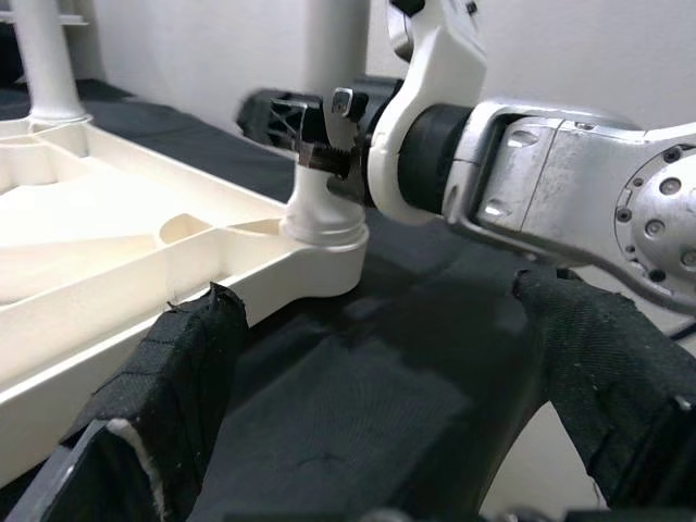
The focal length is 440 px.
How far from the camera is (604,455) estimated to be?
0.071 metres

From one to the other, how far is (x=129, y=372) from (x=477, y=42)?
0.196m

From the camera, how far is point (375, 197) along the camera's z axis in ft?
0.656

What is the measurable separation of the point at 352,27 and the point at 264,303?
167 mm

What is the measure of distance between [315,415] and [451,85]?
0.556ft

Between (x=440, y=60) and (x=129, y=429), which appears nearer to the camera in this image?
(x=129, y=429)

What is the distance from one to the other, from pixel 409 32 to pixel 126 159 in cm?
36.1

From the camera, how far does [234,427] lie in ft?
0.695

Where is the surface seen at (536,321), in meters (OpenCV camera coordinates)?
(0.043, 0.014, 0.101)

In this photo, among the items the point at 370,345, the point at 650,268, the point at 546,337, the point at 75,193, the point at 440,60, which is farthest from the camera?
the point at 75,193

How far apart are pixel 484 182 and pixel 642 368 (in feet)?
0.336

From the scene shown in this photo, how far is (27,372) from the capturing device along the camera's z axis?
0.212m

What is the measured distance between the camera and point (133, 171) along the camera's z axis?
1.465 ft

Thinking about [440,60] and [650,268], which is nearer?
[650,268]

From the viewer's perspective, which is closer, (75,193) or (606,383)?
(606,383)

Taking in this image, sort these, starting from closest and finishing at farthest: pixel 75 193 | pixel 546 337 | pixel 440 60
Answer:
pixel 546 337, pixel 440 60, pixel 75 193

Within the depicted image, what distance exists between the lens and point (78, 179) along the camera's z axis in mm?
419

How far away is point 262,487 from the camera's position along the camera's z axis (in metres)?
0.191

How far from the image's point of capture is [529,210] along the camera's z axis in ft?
0.496

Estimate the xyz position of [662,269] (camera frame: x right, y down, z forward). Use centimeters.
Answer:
(9.2, 0.3, 13.0)

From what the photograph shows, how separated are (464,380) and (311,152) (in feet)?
0.517

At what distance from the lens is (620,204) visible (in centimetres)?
13.5

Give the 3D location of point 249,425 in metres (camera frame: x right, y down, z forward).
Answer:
(-0.049, 0.080, 0.214)
